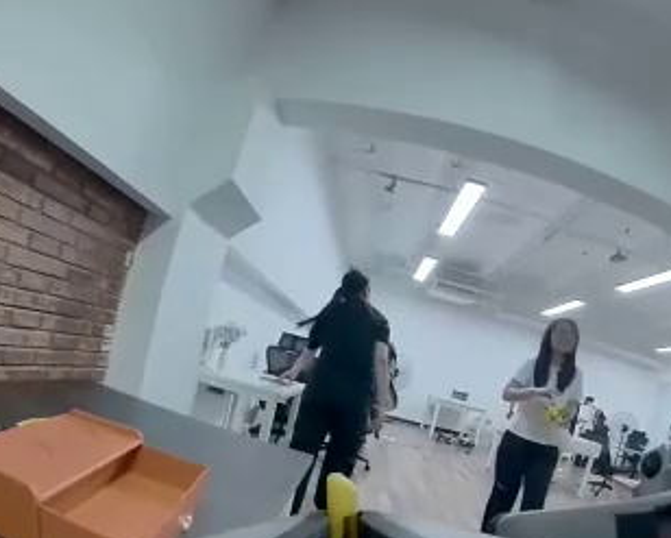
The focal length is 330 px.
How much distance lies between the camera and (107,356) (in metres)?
1.163

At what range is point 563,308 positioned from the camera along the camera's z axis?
4.682 m

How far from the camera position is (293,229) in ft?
9.468

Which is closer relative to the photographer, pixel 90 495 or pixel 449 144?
pixel 90 495

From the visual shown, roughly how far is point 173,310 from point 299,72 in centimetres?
127.5

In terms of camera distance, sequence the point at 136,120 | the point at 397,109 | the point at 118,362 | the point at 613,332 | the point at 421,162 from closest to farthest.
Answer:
the point at 136,120
the point at 118,362
the point at 397,109
the point at 421,162
the point at 613,332

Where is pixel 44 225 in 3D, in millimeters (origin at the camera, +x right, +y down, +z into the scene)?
(-891, -186, 849)

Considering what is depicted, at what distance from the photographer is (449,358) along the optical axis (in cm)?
477.5

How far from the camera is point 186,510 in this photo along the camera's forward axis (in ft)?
1.061

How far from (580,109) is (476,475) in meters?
3.710

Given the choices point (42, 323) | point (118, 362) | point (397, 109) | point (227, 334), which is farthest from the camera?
point (227, 334)

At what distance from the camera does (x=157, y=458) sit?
412 mm

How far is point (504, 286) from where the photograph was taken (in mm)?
4999

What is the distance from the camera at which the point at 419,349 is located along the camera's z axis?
484.6 cm

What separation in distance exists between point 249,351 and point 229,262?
101.3 centimetres

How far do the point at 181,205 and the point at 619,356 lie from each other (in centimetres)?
655.1

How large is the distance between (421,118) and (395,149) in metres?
1.764

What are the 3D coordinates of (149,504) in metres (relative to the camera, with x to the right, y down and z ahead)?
(-0.264, 0.309, 0.337)

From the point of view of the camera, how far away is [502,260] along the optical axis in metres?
4.861

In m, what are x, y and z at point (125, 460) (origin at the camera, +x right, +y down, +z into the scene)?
(-0.318, 0.267, 0.379)

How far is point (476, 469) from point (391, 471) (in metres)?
1.524

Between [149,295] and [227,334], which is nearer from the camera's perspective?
[149,295]

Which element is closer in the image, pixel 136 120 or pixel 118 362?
pixel 136 120
